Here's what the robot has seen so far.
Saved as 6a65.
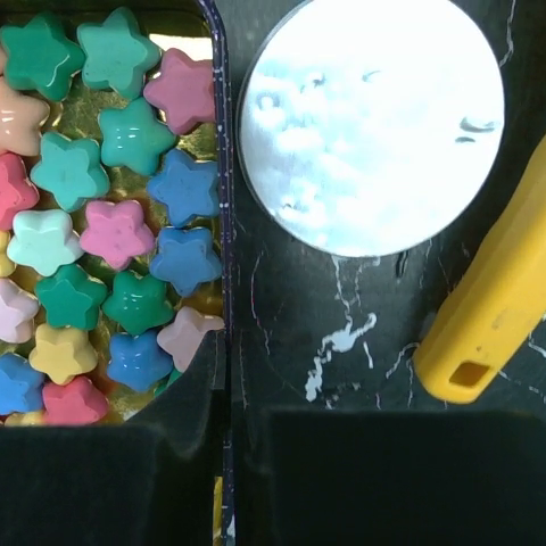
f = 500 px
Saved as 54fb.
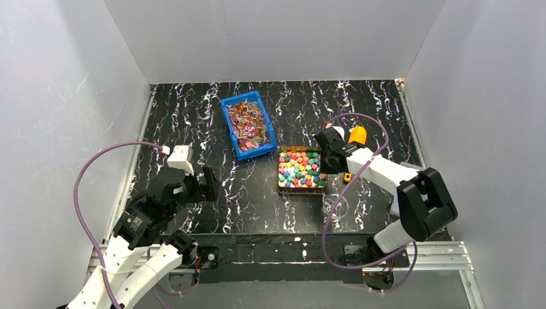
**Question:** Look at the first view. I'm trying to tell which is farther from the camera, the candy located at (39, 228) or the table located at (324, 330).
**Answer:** The table

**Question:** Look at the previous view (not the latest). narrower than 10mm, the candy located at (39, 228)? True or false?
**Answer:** False

